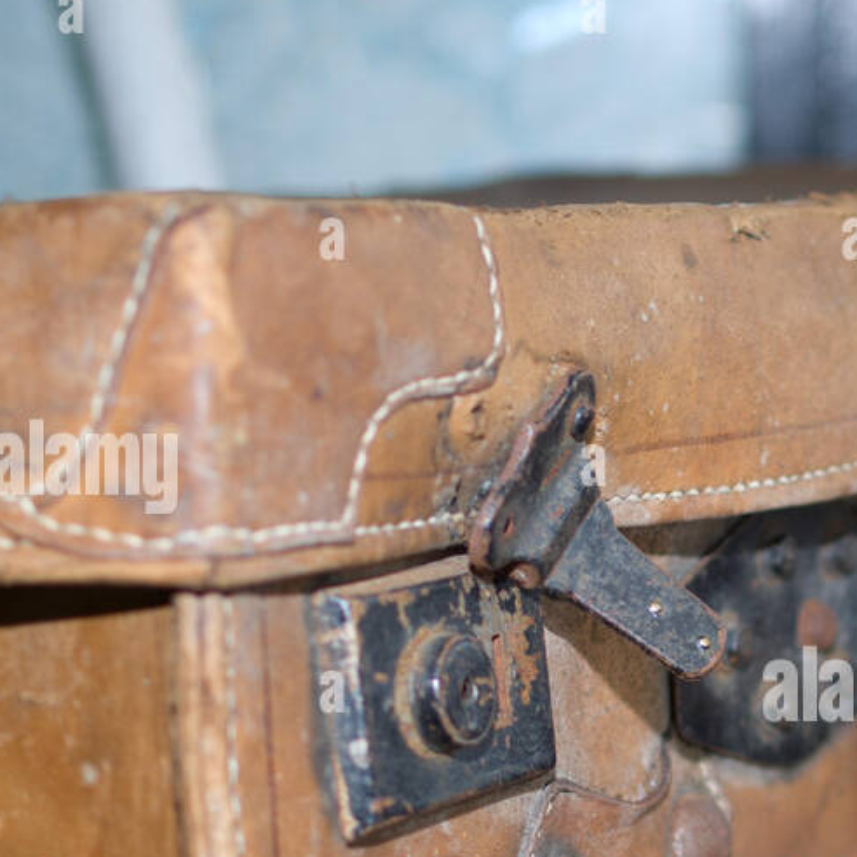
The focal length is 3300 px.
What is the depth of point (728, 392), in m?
0.813
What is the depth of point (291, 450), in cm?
70.9
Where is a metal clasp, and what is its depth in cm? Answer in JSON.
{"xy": [584, 539], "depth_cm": 77.2}
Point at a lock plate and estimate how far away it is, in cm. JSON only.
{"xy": [427, 697], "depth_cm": 74.8}
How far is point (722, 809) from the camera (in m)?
0.849
